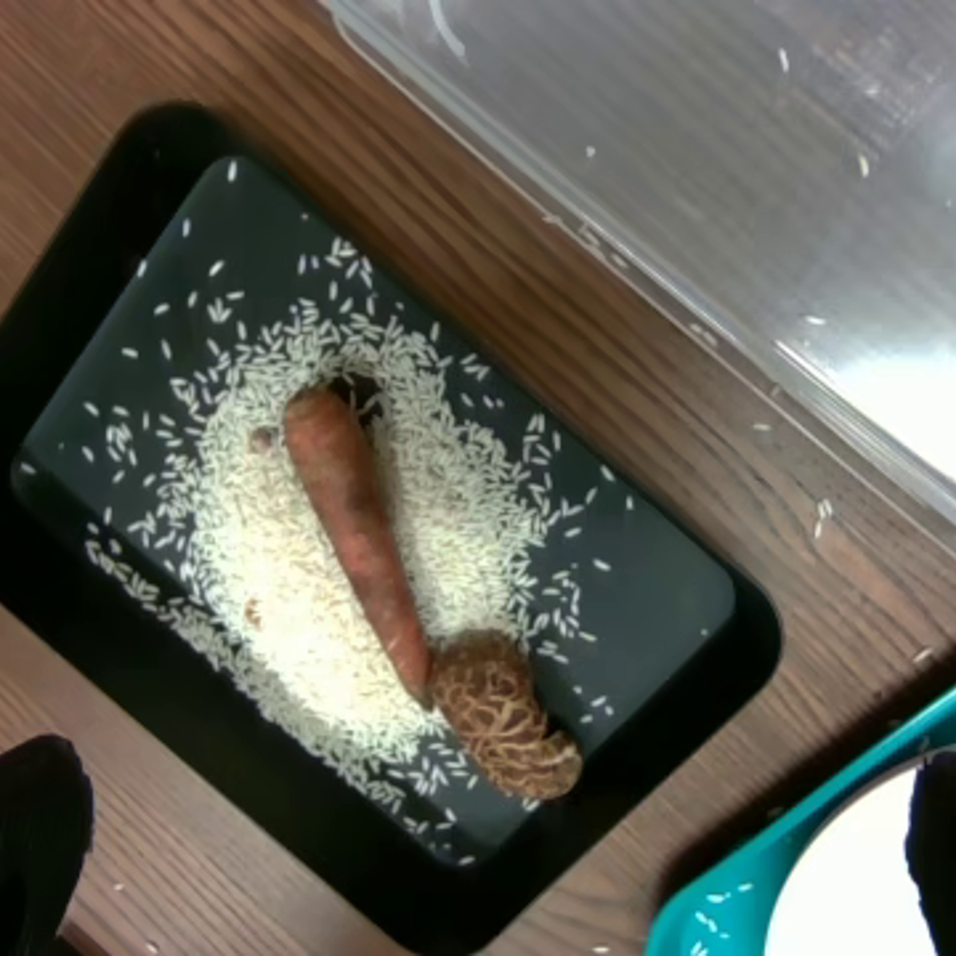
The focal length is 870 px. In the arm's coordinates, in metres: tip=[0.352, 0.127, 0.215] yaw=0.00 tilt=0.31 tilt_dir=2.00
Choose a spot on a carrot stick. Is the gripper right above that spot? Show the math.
Carrot stick: at (319, 423)
Going straight down, the gripper lands at: (580, 472)
Gap right in the picture ≈ -0.089 m
Gap up in the picture ≈ 0.018 m
Picture right, in the arm's axes = (cos(yaw), sin(yaw)) = (cos(0.00), sin(0.00)) = (1.000, 0.000)
Picture up, in the arm's axes = (-sin(yaw), cos(yaw)) = (0.000, 1.000)
Move = gap right × picture right + gap up × picture up = -0.089 × (1.000, 0.000) + 0.018 × (0.000, 1.000) = (-0.089, 0.018) m
New position = tip + move = (0.352, 0.127) + (-0.089, 0.018) = (0.263, 0.145) m
Distance to move = √((-0.089)² + 0.018²) = 0.091 m
Lined up (within 0.02 m)? 0.091 ≥ 0.02, so no
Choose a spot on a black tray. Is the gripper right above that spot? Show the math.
Black tray: at (436, 861)
Going straight down, the gripper lands at: (580, 472)
Gap right in the picture ≈ -0.054 m
Gap up in the picture ≈ -0.161 m
Picture right, in the arm's axes = (cos(yaw), sin(yaw)) = (cos(0.00), sin(0.00)) = (1.000, 0.000)
Picture up, in the arm's axes = (-sin(yaw), cos(yaw)) = (0.000, 1.000)
Move = gap right × picture right + gap up × picture up = -0.054 × (1.000, 0.000) + (-0.161) × (0.000, 1.000) = (-0.054, -0.161) m
New position = tip + move = (0.352, 0.127) + (-0.054, -0.161) = (0.298, -0.034) m
Distance to move = √((-0.054)² + (-0.161)²) = 0.170 m
Lined up (within 0.02 m)? 0.170 ≥ 0.02, so no
